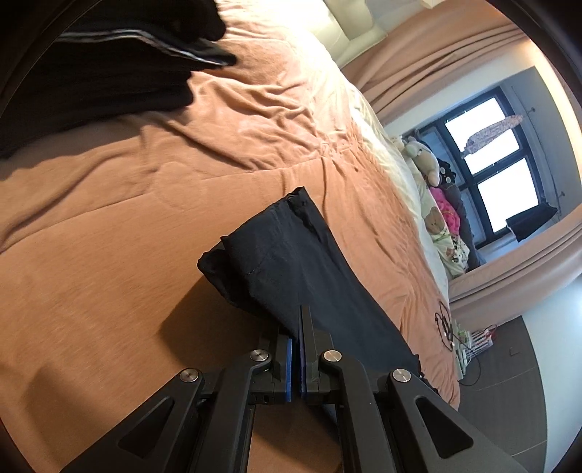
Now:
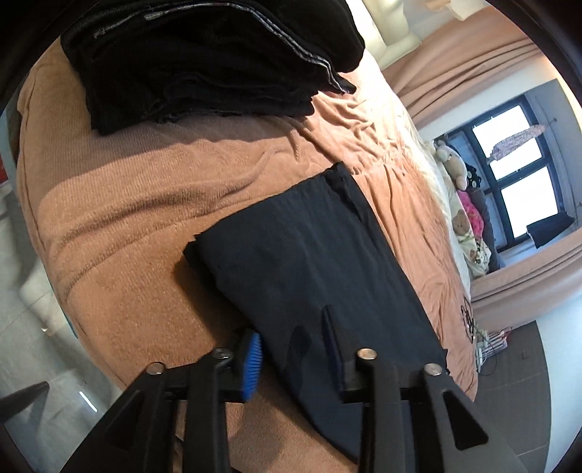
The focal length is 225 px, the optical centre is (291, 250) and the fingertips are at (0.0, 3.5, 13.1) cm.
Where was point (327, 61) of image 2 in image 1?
[143, 31]
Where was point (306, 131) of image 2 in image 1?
[172, 124]
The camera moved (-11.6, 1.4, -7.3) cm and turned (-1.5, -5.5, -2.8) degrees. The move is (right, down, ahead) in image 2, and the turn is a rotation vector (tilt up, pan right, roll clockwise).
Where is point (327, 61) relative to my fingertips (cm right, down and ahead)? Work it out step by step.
In image 1: (143, 31)
Lens distortion: too large to triangulate
Depth by eye ≈ 14.1 cm
Right of the camera ≈ 3.1 cm
Down from the camera ≈ -16.5 cm
From the fingertips = (right, down, depth) − fingertips = (3.1, -16.5, 14.1) − (0.0, 3.5, 13.1) = (3.1, -20.0, 1.0) cm
Would the fingertips close on that exact spot? no
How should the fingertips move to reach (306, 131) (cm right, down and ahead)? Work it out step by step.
In image 1: (172, 124)
Lens distortion: too large to triangulate
Depth by eye ≈ 25.5 cm
Right of the camera ≈ 1.8 cm
Down from the camera ≈ -15.1 cm
From the fingertips = (right, down, depth) − fingertips = (1.8, -15.1, 25.5) − (0.0, 3.5, 13.1) = (1.8, -18.6, 12.4) cm
Would the fingertips close on that exact spot? no
